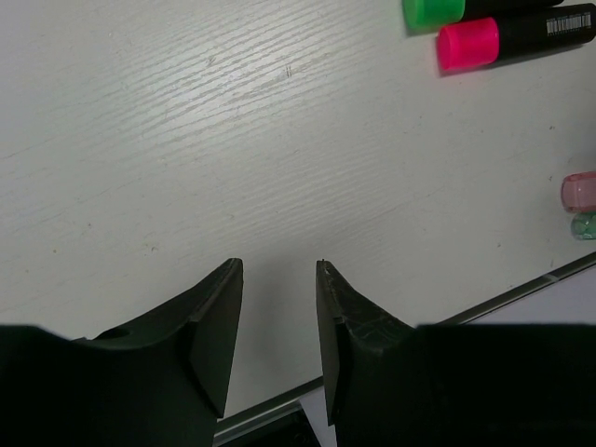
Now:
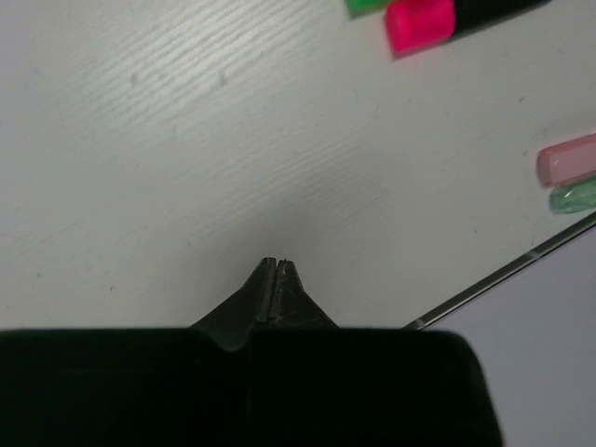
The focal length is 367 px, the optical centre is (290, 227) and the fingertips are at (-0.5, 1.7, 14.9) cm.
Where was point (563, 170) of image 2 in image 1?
[586, 197]
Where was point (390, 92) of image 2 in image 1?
[434, 104]
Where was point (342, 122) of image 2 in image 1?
[388, 124]
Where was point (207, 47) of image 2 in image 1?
[279, 42]
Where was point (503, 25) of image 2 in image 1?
[539, 60]
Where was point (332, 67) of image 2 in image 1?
[386, 75]
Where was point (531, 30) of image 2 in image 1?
[563, 67]
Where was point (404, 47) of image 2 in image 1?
[451, 66]
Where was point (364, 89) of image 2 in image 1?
[411, 98]
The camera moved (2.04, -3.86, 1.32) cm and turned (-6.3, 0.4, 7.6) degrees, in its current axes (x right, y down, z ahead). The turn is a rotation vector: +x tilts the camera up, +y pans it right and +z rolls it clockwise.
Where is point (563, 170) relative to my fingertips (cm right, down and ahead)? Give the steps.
Match in image 1: (586, 197)
Lens distortion: small
Without the rotation = (586, 197) rotated by (6.3, -0.4, -7.6) degrees = (579, 117)
Shift in y = 117 - 170 = -53 px
Pixels from centre = 117 - 227 = -110 px
Depth = (focal length * move down - pixels from centre * move ahead) / shift = (367 * (-3.86) - (-110) * 1.32) / (-53) = (-1416.62 - (-145.2)) / (-53) = -1271.42 / (-53) = 24.0 cm
Right of the camera: about 18.1 cm
Down from the camera: about -3.8 cm
Offset = (right, down, depth) - fingertips = (18.1, -3.8, 24.0) - (-0.5, 1.7, 14.9) = (18.6, -5.5, 9.1) cm
Between the fingers? no
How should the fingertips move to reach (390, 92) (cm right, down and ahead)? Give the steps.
Match in image 1: (434, 104)
Lens distortion: small
Without the rotation = (434, 104) rotated by (6.3, -0.4, -7.6) degrees = (417, 39)
Shift in y = 39 - 92 = -53 px
Pixels from centre = 39 - 227 = -188 px
Depth = (focal length * move down - pixels from centre * move ahead) / shift = (367 * (-3.86) - (-188) * 1.32) / (-53) = (-1416.62 - (-248.16)) / (-53) = -1168.46 / (-53) = 22.0 cm
Right of the camera = (x - centre x) * depth / focal length = (390 - 290) * 22.0 / 367 = 6.0 cm
Down from the camera = (y - centre y) * depth / focal length = (92 - 227) * 22.0 / 367 = -8.1 cm
Offset = (right, down, depth) - fingertips = (6.0, -8.1, 22.0) - (-0.5, 1.7, 14.9) = (6.5, -9.8, 7.1) cm
Between the fingers? no
